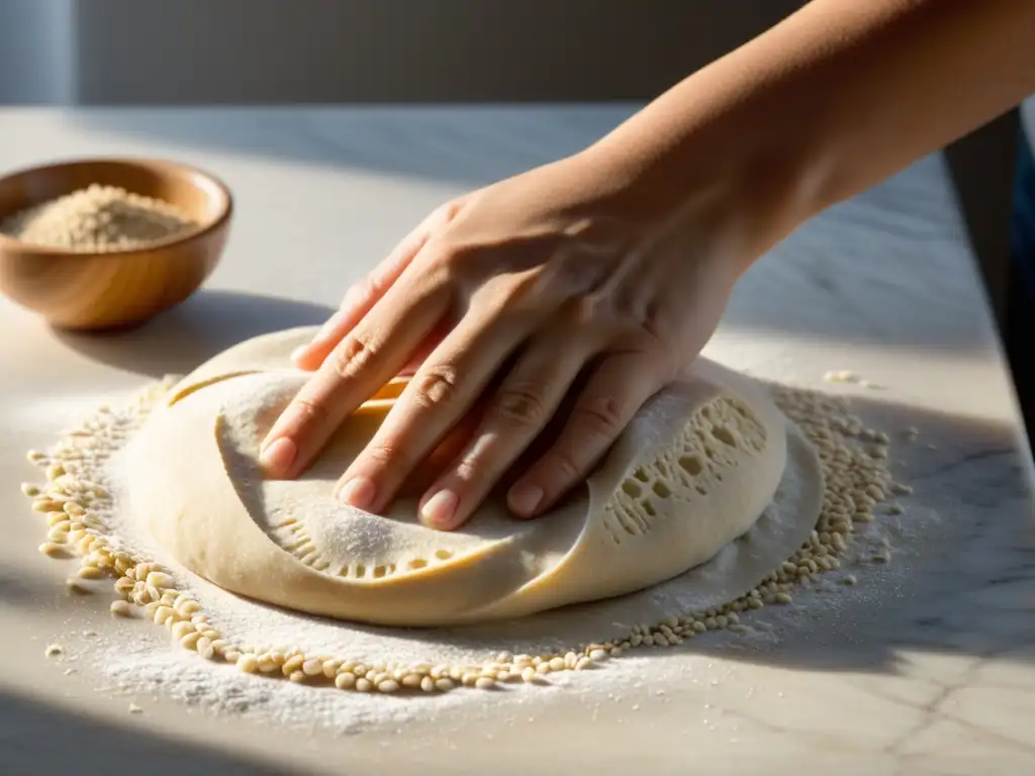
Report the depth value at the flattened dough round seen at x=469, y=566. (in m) 0.671 m
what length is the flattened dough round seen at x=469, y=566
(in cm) 20.0 cm
